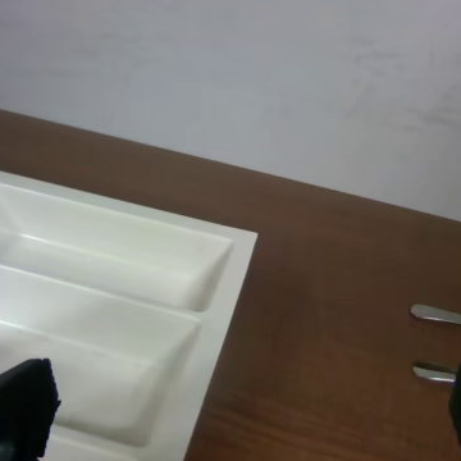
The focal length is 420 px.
Query: what is distance of the tray near (10,268) to the camera
Use centimetres. Answer in JSON.
Result: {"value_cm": 29.2}
Query: How deep is the utensil handle near (423,311) relative to the fingertips, in the gripper's pointing direction, in centimetres? Answer in JSON.
Result: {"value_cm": 26.3}
Query: Quick one: is the tray near (10,268) leftward of the tool tip? Answer in JSON.
Result: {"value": true}
